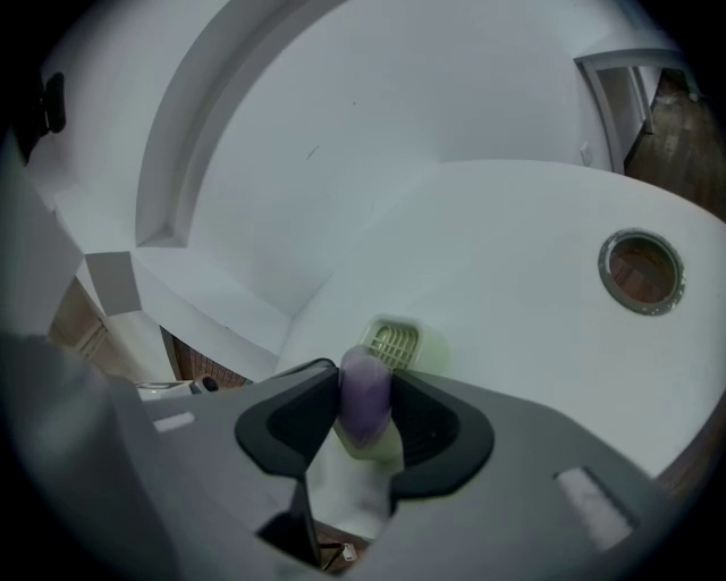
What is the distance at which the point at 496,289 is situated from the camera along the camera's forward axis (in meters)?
0.124

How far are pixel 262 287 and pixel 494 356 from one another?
74.5 centimetres

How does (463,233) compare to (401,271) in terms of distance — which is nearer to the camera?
(463,233)

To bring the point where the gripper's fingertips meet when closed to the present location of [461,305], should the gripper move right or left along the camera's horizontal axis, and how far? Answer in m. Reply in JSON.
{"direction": "right", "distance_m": 0.096}

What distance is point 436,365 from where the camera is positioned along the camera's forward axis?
12.1 cm

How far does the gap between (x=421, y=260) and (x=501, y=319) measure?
0.493 feet

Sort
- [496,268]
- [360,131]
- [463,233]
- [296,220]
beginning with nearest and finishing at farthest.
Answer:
1. [496,268]
2. [463,233]
3. [360,131]
4. [296,220]

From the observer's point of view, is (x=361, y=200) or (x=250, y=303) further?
(x=250, y=303)

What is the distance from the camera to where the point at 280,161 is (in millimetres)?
400

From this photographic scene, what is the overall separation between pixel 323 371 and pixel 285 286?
620mm

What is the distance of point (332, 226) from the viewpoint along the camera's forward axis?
522 mm

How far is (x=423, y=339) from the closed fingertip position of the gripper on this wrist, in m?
0.056

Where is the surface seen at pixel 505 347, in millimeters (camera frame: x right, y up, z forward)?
(96, -41, 94)

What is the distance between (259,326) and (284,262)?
0.867 ft

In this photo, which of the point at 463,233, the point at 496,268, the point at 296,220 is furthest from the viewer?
the point at 296,220

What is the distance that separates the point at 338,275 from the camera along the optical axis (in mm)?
544

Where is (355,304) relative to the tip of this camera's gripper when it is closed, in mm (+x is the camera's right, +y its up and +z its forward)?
(-9, 20, 225)

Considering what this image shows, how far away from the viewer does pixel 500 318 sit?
10.8cm

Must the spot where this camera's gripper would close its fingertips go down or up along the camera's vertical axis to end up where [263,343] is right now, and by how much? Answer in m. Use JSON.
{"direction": "down", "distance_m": 0.153}

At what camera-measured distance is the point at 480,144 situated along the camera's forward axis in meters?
0.370

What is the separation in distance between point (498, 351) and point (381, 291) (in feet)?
0.660

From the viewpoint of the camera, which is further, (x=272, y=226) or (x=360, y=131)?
(x=272, y=226)

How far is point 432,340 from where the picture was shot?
127mm

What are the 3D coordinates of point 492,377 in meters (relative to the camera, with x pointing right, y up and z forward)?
(0.085, -0.059, 0.089)

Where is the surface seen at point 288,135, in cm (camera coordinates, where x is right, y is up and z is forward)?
(-20.8, 42.1, 36.0)

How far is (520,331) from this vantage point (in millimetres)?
91

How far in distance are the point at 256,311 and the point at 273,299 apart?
8.8cm
